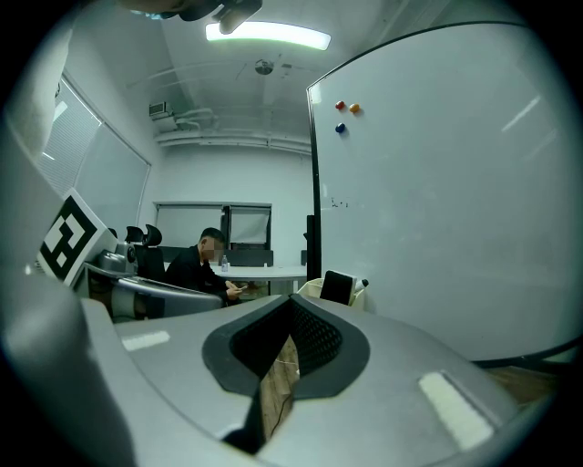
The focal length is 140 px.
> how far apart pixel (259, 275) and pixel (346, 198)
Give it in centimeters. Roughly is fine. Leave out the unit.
145
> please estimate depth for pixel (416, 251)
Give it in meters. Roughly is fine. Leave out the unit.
0.19
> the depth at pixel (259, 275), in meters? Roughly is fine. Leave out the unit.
1.52
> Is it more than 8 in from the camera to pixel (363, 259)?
yep
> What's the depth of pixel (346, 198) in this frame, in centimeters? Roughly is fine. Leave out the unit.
30
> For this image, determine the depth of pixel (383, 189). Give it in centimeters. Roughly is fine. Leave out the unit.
24
